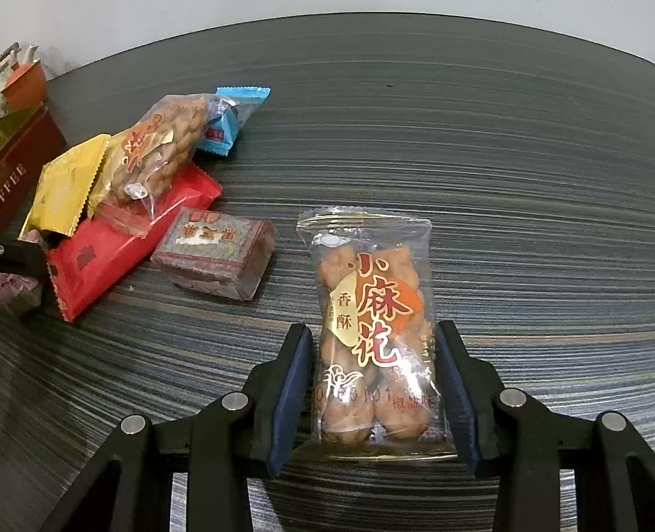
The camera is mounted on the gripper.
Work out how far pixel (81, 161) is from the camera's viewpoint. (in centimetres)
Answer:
Roughly 18.2 cm.
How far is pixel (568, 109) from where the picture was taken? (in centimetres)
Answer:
I'd estimate 19.9 cm.
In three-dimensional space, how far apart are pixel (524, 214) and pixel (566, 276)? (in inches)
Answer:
They're about 1.5 in apart.
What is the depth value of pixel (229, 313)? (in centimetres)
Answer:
Roughly 14.6 cm.
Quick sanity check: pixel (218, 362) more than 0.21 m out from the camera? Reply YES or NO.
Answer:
NO
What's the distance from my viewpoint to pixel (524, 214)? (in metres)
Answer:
It's about 0.154 m away.
